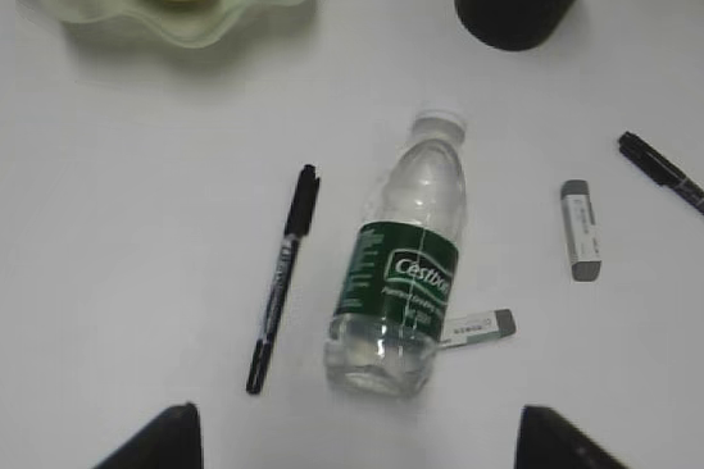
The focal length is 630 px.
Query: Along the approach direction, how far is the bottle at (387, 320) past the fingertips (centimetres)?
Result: approx. 18.3 cm
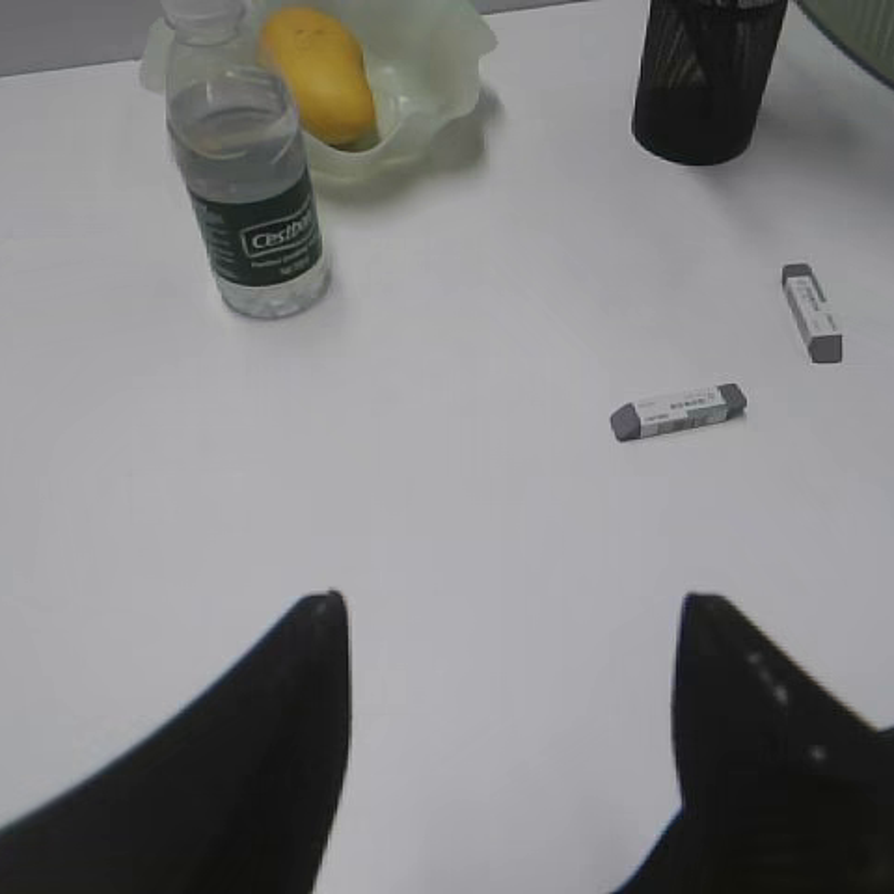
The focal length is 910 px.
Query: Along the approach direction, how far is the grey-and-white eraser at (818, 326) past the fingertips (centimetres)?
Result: approx. 35.8 cm
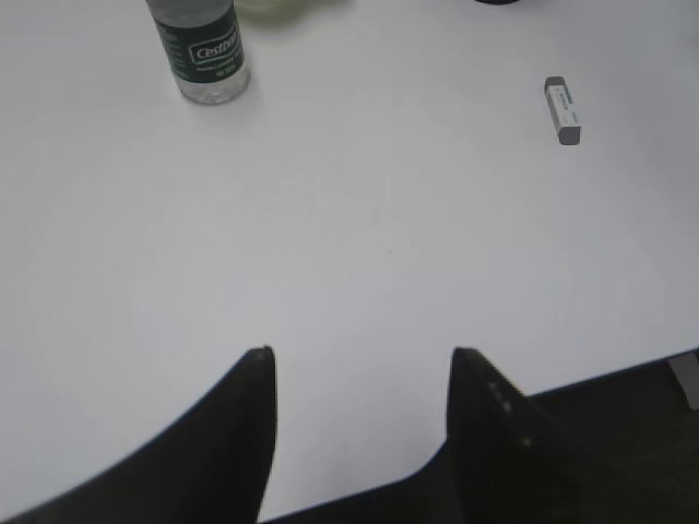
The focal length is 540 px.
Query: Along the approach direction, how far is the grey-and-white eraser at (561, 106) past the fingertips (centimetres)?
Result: approx. 34.7 cm
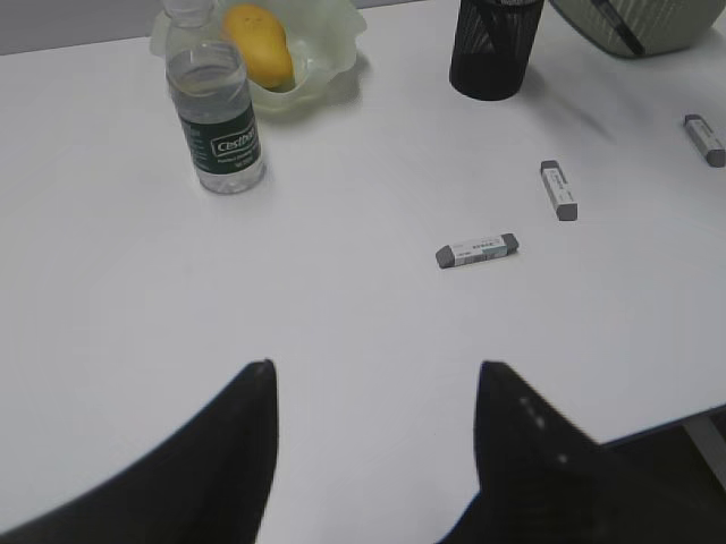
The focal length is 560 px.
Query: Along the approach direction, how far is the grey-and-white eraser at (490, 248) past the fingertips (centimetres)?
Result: approx. 30.9 cm
